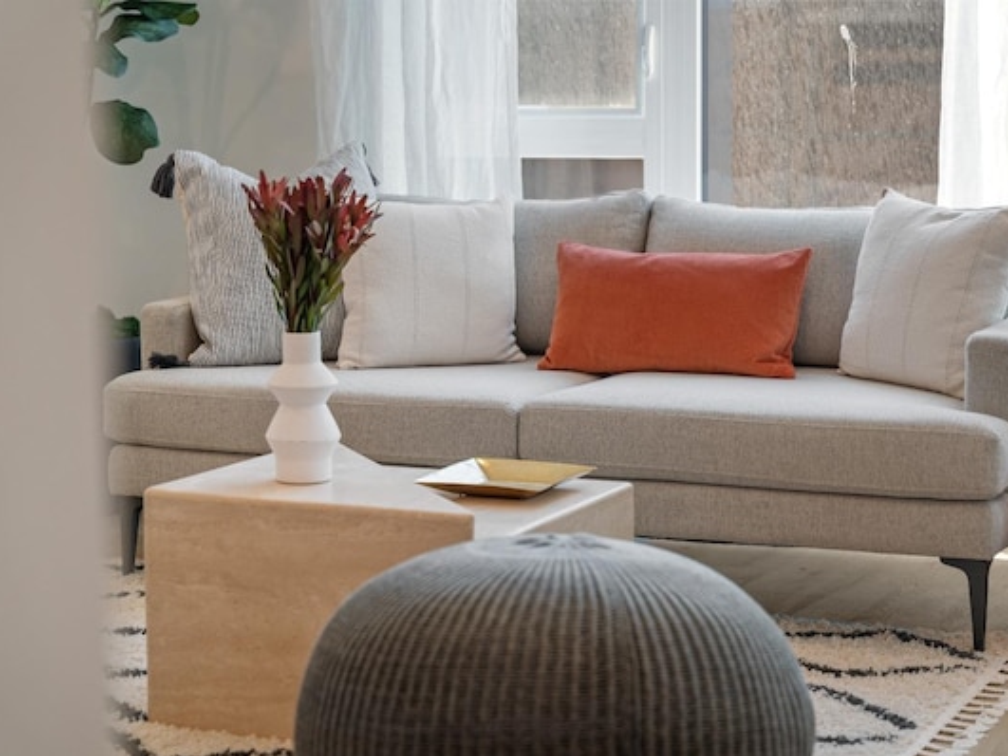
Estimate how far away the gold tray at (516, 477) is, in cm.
276.4
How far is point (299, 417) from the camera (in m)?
2.76
